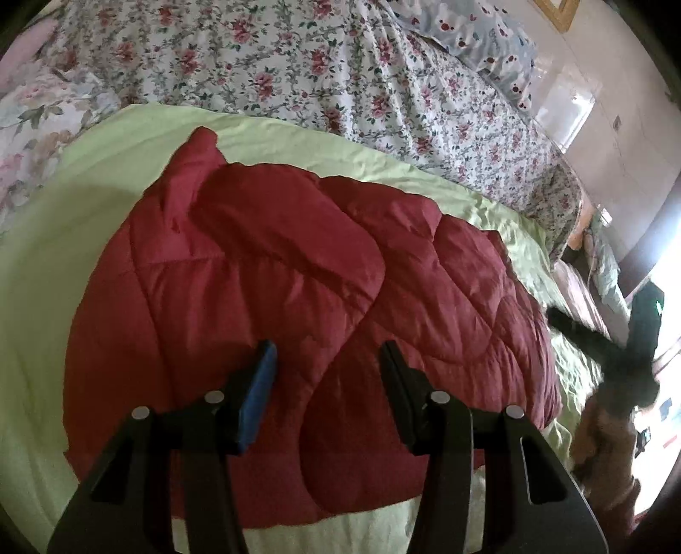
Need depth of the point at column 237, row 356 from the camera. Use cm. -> Looks like 12.2 cm.
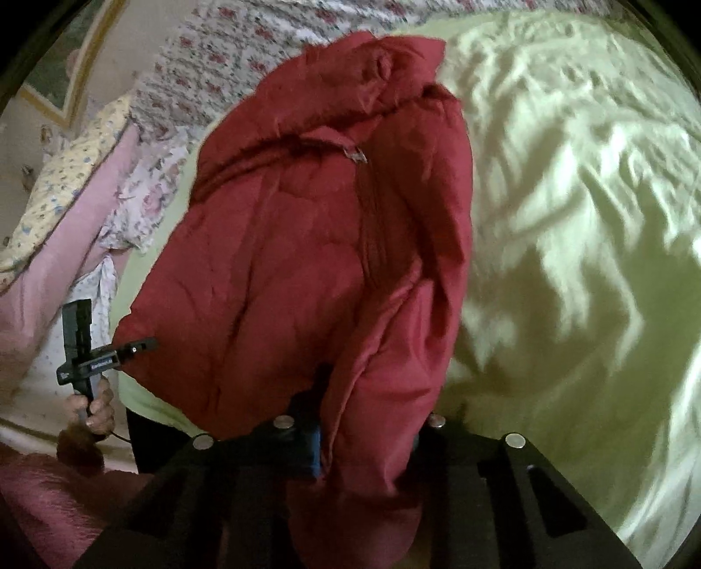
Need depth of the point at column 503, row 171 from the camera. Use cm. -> Looks like 14.3 cm.
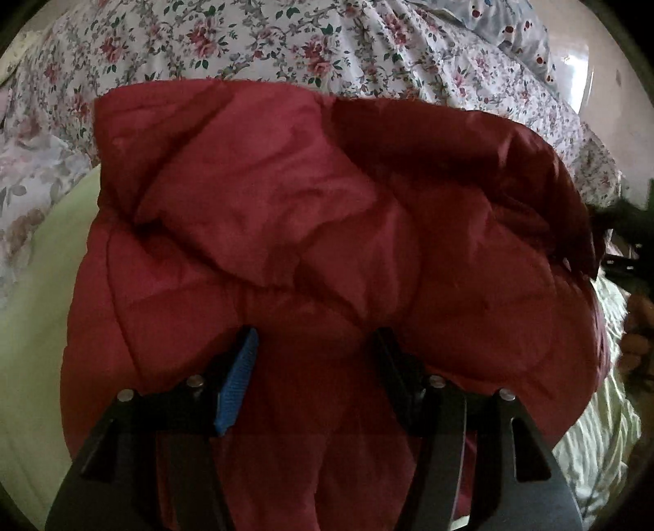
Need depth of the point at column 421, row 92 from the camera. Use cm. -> Looks like 27.1 cm.
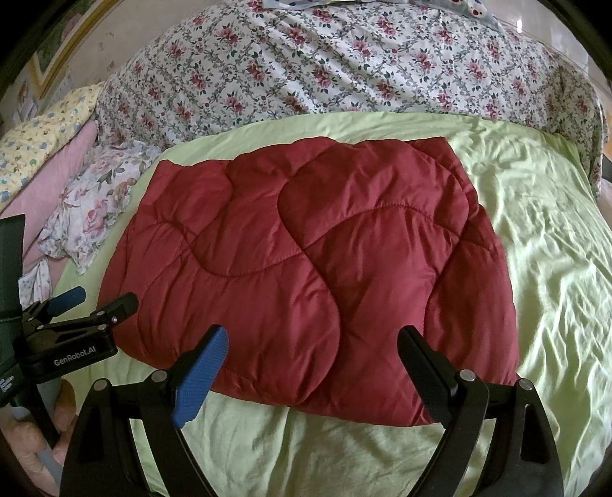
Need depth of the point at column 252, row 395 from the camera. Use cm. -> Looks like 16.1 cm.
